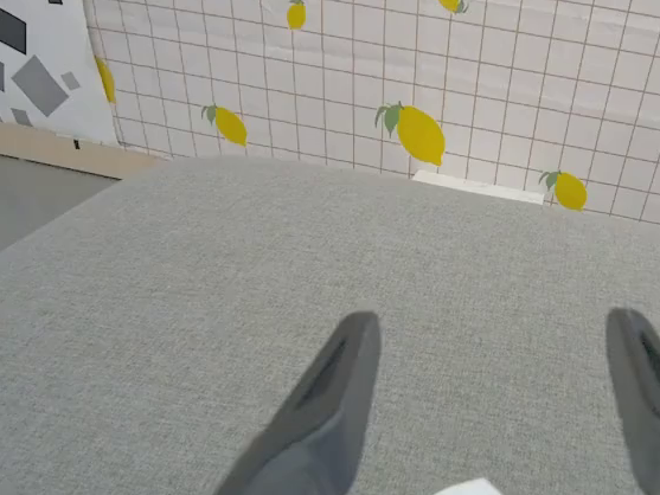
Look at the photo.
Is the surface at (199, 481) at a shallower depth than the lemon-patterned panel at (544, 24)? Yes.
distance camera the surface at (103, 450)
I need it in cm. 24.2
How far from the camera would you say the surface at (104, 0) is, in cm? 107.5
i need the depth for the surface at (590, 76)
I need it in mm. 809
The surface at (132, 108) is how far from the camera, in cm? 117.2
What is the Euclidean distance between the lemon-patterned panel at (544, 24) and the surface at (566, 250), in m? 0.577
